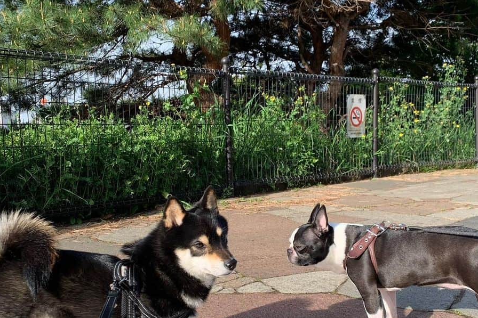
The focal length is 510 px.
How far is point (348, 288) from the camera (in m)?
4.090
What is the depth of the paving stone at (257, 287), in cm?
414.5
